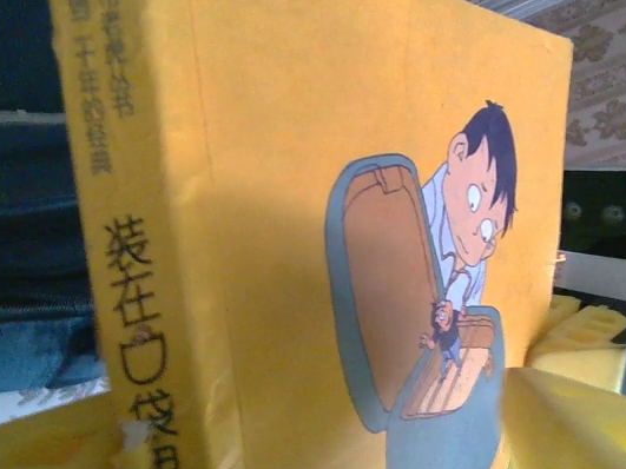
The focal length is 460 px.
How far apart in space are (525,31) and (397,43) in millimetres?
57

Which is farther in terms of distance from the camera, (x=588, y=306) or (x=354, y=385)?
(x=588, y=306)

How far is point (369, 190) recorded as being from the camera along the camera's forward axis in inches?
3.21

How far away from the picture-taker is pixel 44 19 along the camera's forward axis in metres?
0.243

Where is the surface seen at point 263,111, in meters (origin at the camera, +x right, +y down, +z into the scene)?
(-0.007, -0.017, 0.064)

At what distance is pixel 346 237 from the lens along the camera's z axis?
0.078 m

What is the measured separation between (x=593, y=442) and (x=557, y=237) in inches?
4.08

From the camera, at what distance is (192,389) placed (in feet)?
0.196

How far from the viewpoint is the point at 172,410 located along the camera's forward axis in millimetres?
60

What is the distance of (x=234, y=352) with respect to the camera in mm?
64

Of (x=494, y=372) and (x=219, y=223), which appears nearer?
(x=219, y=223)

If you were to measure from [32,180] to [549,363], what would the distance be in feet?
0.783

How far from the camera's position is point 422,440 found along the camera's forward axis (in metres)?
0.102

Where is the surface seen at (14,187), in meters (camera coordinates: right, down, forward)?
(-0.141, -0.022, 0.221)

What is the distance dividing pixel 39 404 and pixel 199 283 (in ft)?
0.846

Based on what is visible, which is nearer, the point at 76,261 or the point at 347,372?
the point at 347,372

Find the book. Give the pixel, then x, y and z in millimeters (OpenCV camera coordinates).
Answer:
[271, 226], at (-6, -1, 67)

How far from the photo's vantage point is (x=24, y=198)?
222 millimetres
